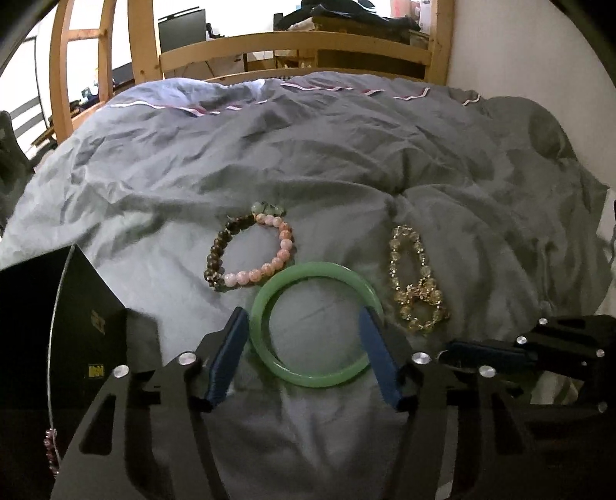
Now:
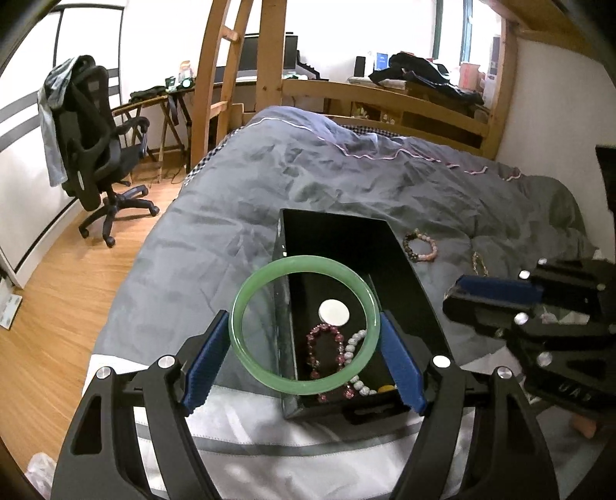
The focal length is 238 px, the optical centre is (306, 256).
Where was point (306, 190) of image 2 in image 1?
[80, 200]
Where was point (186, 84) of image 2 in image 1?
[94, 91]
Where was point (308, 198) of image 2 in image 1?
[83, 211]
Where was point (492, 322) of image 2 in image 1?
on the gripper
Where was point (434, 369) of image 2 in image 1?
on the gripper
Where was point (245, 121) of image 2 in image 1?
hidden
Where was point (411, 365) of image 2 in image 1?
on the gripper
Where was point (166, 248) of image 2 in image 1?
out of view
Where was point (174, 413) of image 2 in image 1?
on the gripper
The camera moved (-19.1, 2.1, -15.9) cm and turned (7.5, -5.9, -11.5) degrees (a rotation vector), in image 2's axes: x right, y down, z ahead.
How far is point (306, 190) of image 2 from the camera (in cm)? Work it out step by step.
Match in image 1: (80, 200)
Lens distortion: too large to triangulate
Depth by eye ≈ 33.6 cm
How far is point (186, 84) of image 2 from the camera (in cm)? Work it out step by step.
Match in image 1: (94, 91)
Lens distortion: too large to triangulate
Depth by eye ≈ 116.2 cm
